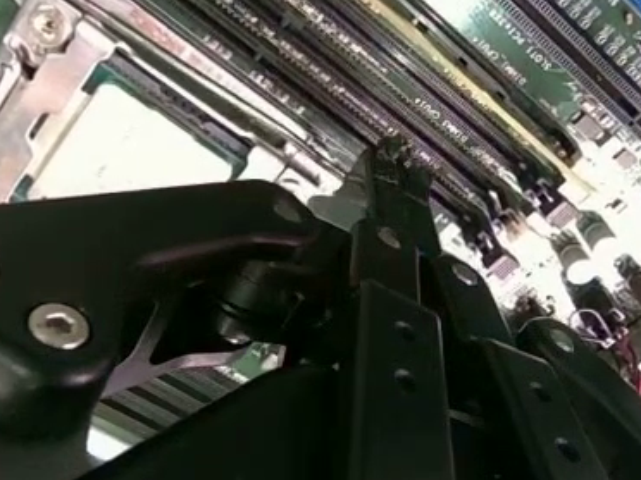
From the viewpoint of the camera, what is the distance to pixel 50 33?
155 millimetres

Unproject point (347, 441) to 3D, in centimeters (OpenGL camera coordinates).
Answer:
(0.3, -2.1, -7.3)

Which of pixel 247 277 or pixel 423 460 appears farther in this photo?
pixel 247 277

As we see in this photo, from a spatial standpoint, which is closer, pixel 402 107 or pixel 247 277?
pixel 247 277

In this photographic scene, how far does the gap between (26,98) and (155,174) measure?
0.114 ft

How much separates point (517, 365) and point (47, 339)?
0.063 meters

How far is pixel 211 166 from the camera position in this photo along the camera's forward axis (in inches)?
6.77

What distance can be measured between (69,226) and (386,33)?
0.098m

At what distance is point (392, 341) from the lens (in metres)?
0.091

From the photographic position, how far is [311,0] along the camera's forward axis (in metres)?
0.155

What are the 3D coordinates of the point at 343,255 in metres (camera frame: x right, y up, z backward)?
(0.004, -0.003, -0.118)

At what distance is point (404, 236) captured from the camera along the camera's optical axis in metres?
0.127

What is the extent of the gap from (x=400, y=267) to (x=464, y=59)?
7.2 cm

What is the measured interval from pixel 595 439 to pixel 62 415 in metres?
0.076

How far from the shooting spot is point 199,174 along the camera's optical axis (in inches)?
6.81

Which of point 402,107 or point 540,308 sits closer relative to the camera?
point 402,107

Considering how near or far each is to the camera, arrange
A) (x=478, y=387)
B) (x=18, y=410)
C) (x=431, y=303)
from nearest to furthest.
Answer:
(x=18, y=410) < (x=478, y=387) < (x=431, y=303)

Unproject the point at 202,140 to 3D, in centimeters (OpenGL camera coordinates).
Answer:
(-2.9, 2.5, -17.0)

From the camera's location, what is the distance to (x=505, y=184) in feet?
0.583

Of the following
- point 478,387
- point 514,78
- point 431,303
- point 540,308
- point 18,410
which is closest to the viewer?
point 18,410

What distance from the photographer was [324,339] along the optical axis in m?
0.104

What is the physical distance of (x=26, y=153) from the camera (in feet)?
0.556

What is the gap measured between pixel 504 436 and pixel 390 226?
5.2cm
